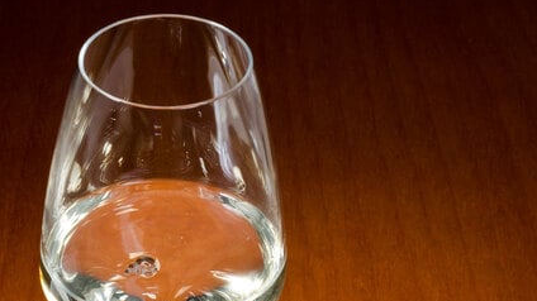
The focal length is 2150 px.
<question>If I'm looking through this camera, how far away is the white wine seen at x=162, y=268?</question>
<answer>about 65.5 cm</answer>
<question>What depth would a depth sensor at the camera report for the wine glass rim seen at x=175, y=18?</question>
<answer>about 66.1 cm</answer>
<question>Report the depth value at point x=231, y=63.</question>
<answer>about 65.8 cm</answer>
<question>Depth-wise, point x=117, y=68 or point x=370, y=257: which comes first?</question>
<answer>point x=117, y=68</answer>
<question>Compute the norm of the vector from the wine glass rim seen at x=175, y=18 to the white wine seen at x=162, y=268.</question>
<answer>about 7.8 cm</answer>
